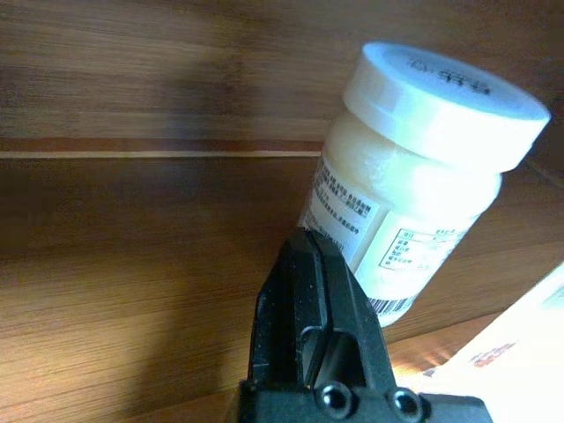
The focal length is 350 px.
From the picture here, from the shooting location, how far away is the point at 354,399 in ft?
0.193

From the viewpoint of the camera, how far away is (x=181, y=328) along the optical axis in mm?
140

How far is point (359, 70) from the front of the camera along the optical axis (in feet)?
0.308

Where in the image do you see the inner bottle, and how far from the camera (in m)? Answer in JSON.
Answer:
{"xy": [414, 176], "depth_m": 0.100}

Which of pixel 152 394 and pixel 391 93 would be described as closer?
pixel 391 93

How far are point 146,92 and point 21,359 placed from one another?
0.151 metres

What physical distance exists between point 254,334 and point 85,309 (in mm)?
98

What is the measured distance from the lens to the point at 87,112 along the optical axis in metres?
0.202

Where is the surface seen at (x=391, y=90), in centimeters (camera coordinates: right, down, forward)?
(2.6, -2.9, 8.3)

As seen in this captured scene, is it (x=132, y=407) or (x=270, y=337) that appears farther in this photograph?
(x=132, y=407)

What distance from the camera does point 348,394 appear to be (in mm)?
59

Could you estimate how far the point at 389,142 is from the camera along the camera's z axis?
0.303 ft

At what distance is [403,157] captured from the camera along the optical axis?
9.7 cm

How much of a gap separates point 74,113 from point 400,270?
197 mm

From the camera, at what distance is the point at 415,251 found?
0.114m

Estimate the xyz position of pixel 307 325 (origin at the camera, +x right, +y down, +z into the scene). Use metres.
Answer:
(0.005, 0.022, 0.068)

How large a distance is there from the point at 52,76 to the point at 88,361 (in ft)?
0.487

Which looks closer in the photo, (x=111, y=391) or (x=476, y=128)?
(x=476, y=128)
